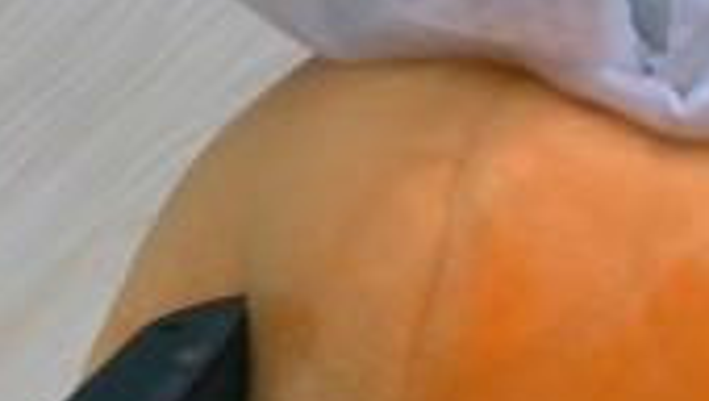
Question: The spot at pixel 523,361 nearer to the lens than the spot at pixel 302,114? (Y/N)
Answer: Y

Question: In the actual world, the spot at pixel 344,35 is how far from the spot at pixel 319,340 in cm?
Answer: 3.2

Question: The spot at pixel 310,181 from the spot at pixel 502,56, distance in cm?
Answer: 2.2

